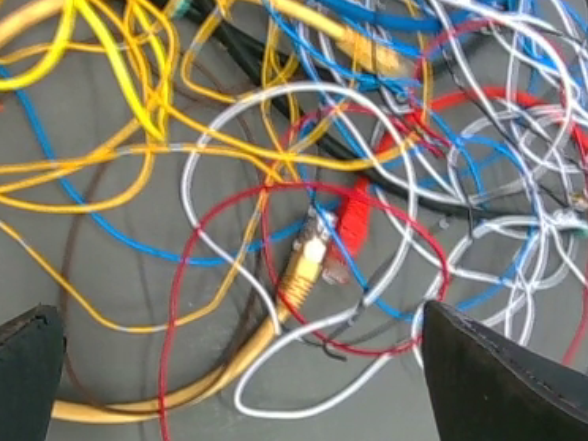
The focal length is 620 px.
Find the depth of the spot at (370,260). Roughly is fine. 28cm from the camera.
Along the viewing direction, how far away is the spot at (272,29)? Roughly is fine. Roughly 26cm from the viewpoint.
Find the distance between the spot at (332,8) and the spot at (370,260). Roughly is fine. Roughly 11cm in a straight line.
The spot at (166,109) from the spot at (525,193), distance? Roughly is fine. Roughly 20cm.
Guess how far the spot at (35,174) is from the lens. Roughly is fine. 22cm.
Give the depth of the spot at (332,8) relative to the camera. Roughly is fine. 27cm, roughly.
